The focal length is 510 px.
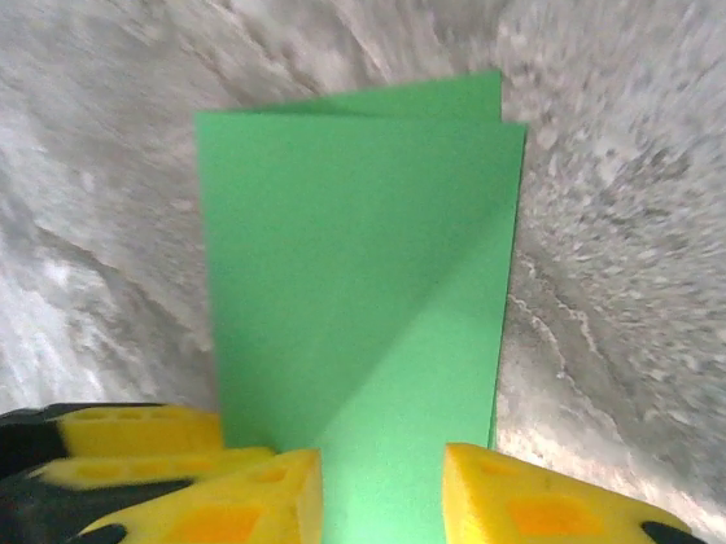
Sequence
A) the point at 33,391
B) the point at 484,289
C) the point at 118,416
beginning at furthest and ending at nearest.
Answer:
the point at 33,391
the point at 118,416
the point at 484,289

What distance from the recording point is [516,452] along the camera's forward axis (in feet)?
0.366

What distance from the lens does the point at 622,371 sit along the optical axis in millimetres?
93

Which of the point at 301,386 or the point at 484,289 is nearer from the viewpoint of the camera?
the point at 484,289

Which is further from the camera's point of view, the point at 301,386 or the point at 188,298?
the point at 188,298

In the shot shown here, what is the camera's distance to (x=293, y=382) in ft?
0.509

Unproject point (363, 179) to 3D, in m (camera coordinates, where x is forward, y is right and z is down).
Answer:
(0.125, 0.000, -0.023)

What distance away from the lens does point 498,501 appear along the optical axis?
0.222 feet

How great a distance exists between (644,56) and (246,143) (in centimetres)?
10.8

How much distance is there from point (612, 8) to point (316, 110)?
0.238ft

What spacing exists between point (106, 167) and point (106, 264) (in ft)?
0.156

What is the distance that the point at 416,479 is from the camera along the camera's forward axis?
13.2 cm

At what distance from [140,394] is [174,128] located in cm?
13.4

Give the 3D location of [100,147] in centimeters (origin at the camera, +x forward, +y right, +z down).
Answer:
(22.1, -11.3, -5.4)

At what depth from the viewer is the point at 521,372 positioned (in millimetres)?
107

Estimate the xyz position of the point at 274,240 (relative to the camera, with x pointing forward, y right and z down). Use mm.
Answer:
(151, -26, -9)

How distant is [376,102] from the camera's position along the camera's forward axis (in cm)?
11.9

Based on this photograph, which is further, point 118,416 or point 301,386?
point 118,416

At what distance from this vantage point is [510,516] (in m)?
0.066

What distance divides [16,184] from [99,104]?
5.38 inches

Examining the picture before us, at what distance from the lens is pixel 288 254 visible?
14.8 cm

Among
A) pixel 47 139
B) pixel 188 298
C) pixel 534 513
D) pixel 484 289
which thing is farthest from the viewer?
pixel 47 139

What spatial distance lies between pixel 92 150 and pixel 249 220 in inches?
4.57
